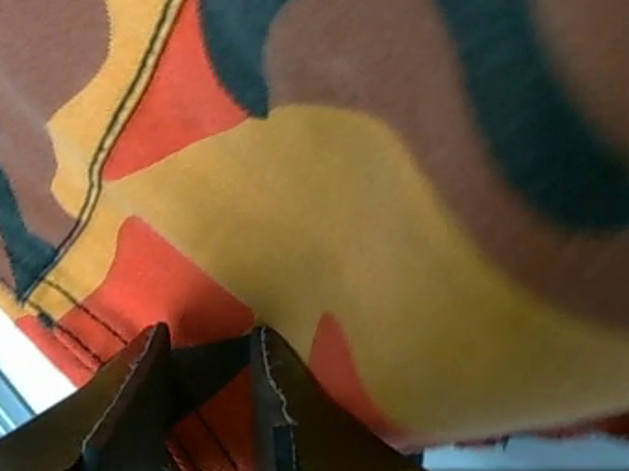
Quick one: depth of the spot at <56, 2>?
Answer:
about 10.3 cm
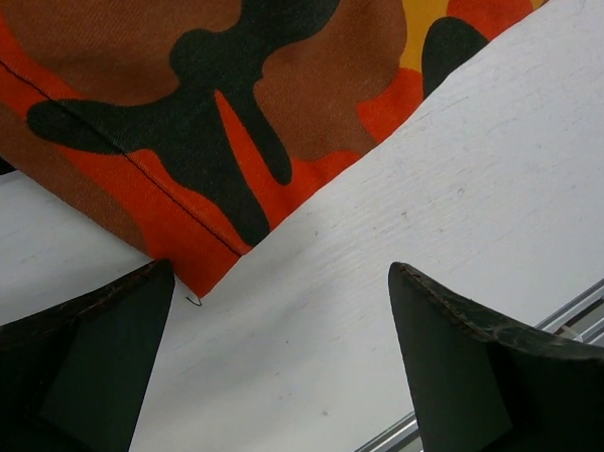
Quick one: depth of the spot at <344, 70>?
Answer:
about 15.0 cm
